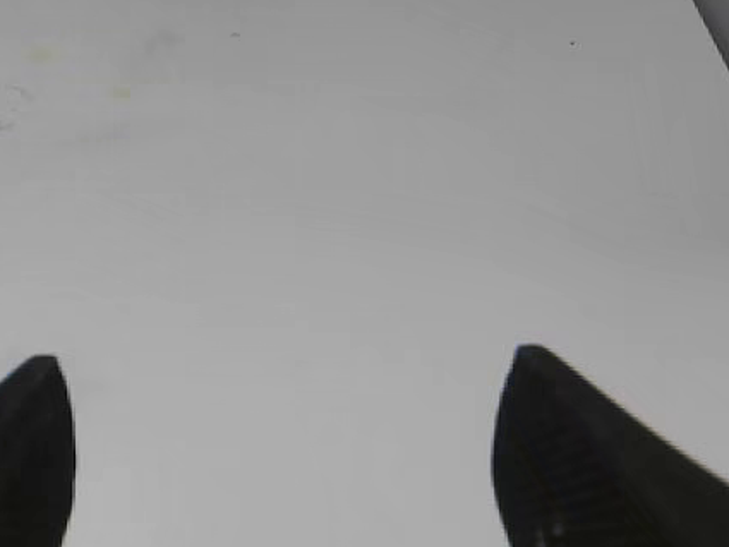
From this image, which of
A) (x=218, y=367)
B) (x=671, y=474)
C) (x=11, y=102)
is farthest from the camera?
(x=11, y=102)

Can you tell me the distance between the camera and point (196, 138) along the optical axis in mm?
408

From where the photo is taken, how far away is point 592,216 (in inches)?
15.62

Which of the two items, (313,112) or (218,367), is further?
(313,112)

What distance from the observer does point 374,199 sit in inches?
15.49

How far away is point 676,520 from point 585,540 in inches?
0.67

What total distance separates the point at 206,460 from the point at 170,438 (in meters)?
0.02

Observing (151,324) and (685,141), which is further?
(685,141)

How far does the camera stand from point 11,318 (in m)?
0.34

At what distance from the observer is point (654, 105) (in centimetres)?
44.4

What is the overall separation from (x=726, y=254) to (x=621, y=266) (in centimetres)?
4.9

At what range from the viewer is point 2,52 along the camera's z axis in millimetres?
436

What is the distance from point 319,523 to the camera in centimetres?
30.2

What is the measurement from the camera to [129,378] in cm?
32.8

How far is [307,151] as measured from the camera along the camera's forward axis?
1.340ft

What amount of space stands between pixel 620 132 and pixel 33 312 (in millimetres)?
292

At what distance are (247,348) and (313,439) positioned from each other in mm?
47

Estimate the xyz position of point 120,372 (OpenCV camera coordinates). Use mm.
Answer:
(-97, 40, 330)

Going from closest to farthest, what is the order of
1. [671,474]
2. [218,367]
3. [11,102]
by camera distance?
[671,474] → [218,367] → [11,102]

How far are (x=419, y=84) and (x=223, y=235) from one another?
14.1 centimetres

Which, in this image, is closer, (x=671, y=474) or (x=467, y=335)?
(x=671, y=474)

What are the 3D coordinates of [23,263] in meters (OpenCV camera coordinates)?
(-0.148, -0.004, 0.356)

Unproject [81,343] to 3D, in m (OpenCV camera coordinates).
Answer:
(-0.115, 0.029, 0.336)
